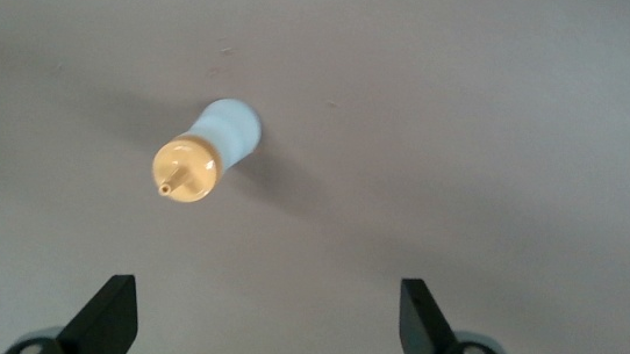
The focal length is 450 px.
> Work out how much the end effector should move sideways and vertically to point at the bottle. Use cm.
7.8 cm left / 0.2 cm up
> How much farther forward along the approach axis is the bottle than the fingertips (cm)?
~19.9 cm
